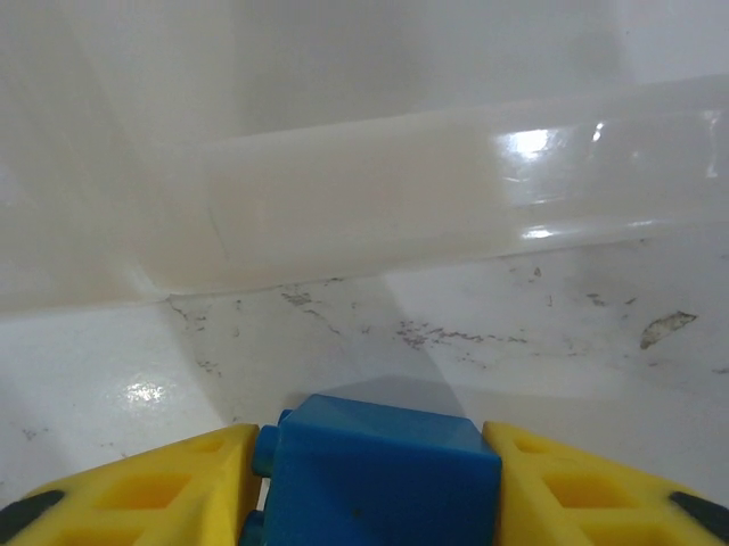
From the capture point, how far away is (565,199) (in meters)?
0.11

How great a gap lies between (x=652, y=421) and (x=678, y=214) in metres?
0.05

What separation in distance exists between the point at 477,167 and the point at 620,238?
0.126 ft

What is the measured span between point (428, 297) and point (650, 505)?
0.06 m

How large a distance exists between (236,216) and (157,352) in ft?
0.13

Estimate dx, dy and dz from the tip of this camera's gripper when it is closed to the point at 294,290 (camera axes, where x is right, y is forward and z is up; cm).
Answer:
(-1.8, 1.8, 3.3)

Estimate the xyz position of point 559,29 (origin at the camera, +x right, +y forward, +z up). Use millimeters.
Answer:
(50, 113, 63)

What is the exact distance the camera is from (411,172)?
0.368 feet

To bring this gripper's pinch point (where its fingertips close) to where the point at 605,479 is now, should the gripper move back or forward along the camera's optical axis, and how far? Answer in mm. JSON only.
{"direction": "back", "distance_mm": 24}

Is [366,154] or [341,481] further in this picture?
[366,154]

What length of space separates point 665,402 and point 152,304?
4.98 inches

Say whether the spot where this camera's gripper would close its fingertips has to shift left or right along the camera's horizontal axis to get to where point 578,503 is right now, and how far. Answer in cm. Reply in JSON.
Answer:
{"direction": "right", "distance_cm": 3.4}

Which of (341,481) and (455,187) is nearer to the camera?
(341,481)

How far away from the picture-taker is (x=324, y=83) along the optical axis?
0.376 feet

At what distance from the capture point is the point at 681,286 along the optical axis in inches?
4.17

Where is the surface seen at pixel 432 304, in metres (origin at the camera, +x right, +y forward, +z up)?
(0.017, 0.109, -0.007)

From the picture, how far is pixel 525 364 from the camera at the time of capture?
106 mm

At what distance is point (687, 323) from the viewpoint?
0.10 meters

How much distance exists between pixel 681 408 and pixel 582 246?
0.143ft

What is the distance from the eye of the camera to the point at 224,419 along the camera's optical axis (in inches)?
4.29

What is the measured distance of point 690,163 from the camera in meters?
0.11

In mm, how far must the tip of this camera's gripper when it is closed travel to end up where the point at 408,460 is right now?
19

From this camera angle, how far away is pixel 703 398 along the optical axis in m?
0.10

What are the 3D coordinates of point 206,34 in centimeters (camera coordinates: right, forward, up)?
(-4.1, 11.7, 6.4)
